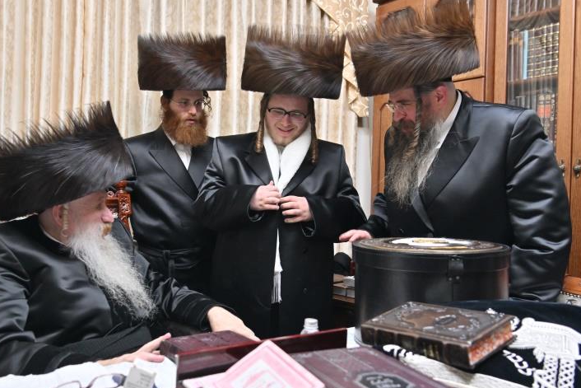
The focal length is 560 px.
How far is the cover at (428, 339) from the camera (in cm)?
113.1
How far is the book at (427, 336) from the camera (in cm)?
113.1
